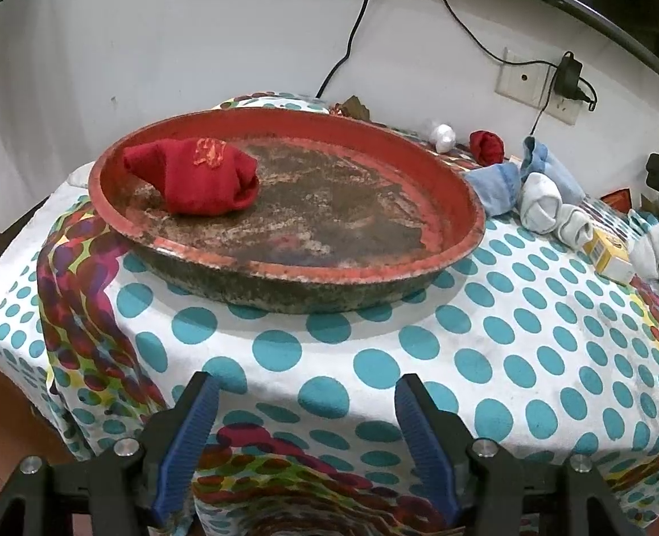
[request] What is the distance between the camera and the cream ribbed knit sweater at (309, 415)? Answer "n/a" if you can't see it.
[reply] n/a
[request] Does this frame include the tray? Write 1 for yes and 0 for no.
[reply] 1
